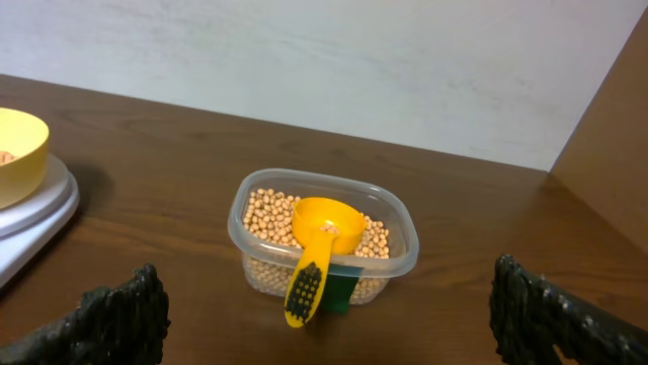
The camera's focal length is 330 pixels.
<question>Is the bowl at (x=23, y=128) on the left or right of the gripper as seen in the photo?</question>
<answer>left</answer>
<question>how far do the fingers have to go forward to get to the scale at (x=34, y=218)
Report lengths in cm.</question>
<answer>16 cm</answer>
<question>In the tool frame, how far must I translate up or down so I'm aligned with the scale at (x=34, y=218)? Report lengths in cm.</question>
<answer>7 cm down</answer>
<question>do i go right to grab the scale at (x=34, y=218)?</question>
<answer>no</answer>
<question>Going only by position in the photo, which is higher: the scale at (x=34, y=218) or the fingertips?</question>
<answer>the scale at (x=34, y=218)</answer>
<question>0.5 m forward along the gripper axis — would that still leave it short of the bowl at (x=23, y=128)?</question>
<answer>no</answer>
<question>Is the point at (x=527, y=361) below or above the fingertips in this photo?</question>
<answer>below</answer>
